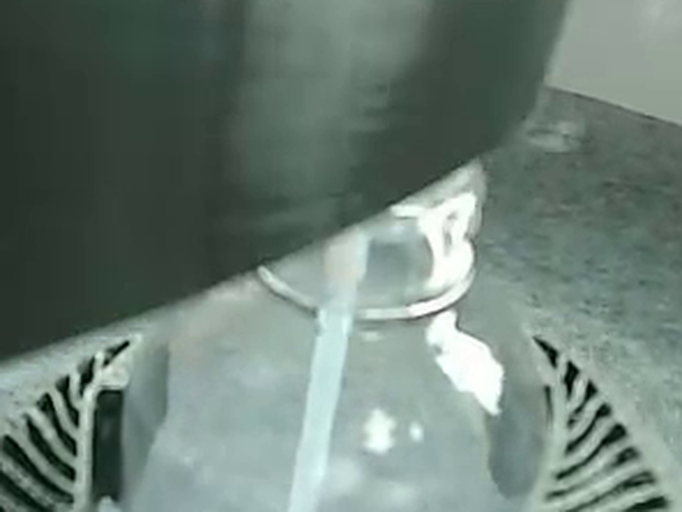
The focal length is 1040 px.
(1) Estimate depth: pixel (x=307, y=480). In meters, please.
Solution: 0.100 m
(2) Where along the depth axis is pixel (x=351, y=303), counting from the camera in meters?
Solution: 0.098 m
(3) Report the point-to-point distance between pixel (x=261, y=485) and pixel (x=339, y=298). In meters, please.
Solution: 0.020 m
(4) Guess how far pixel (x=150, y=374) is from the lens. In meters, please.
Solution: 0.109 m
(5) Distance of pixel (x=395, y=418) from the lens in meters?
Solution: 0.100 m
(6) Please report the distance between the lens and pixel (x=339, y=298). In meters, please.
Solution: 0.098 m
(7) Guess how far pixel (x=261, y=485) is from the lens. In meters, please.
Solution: 0.102 m
